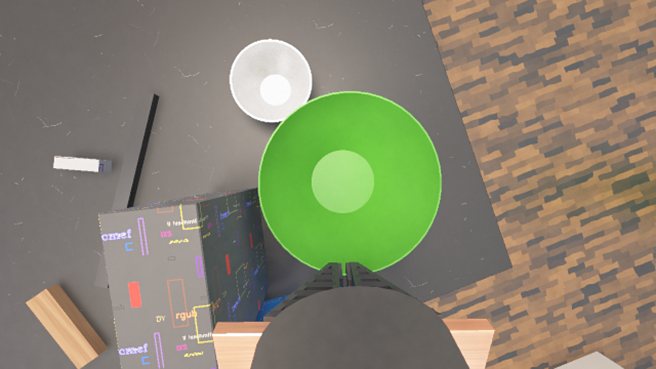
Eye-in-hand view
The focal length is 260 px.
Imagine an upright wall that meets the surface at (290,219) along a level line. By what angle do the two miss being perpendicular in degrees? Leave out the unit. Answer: 60
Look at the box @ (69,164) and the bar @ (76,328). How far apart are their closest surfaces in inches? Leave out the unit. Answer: 6.5
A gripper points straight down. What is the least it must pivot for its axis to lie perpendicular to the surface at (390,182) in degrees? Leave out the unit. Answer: 55
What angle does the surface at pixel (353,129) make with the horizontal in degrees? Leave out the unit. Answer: 56
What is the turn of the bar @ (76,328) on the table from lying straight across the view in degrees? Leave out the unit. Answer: 56
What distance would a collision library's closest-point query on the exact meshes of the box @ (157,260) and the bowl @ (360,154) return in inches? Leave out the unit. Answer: 0.8
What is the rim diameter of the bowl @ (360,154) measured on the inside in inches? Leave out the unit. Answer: 7.9
